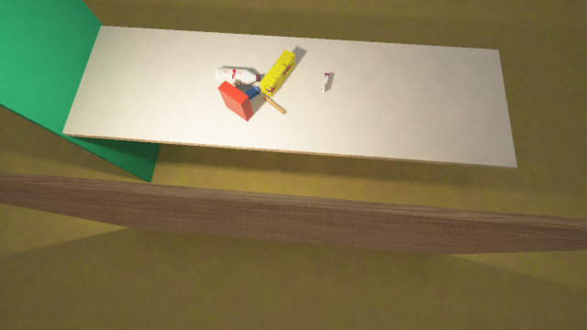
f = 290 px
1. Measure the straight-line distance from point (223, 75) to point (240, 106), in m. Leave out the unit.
0.20
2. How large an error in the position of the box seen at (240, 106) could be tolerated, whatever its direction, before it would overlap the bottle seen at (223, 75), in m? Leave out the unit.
0.06
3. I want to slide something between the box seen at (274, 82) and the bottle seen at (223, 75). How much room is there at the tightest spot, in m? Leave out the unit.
0.02
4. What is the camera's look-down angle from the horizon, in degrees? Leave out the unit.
72
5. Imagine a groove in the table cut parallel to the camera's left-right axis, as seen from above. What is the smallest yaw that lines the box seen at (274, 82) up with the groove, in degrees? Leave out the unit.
58
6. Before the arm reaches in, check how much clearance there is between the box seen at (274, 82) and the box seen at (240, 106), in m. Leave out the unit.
0.10
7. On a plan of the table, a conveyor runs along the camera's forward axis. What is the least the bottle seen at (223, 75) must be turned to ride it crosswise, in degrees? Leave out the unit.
5
